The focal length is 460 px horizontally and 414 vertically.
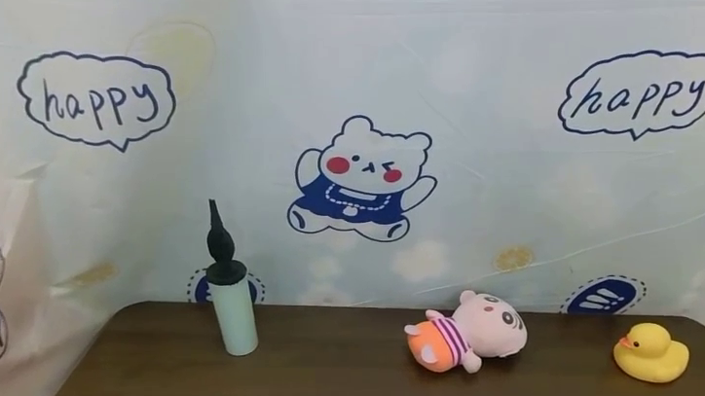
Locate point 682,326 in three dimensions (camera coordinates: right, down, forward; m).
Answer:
(0.574, 0.245, 0.723)

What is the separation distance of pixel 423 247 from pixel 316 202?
179mm

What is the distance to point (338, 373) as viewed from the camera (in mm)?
656

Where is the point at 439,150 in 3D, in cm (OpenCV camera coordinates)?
(11.2, -6.6, 59.1)

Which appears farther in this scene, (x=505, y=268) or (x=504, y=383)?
(x=505, y=268)

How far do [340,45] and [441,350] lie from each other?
450 millimetres

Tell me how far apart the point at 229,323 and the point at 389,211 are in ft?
0.952

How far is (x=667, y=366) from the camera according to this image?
606mm

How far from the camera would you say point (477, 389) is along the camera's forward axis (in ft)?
2.021

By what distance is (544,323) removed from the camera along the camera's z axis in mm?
773

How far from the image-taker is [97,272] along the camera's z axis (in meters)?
0.723

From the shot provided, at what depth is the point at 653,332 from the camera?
0.612 metres

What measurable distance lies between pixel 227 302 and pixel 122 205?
0.205 m

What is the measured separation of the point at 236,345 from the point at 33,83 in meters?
0.433

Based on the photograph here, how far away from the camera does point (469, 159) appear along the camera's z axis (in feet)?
1.945

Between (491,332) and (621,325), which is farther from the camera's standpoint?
(621,325)

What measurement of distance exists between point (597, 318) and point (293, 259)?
1.854ft

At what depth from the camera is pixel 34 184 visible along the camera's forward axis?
1.995 ft

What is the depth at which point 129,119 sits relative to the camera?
537mm

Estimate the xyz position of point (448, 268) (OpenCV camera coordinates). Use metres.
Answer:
(0.153, 0.124, 0.706)
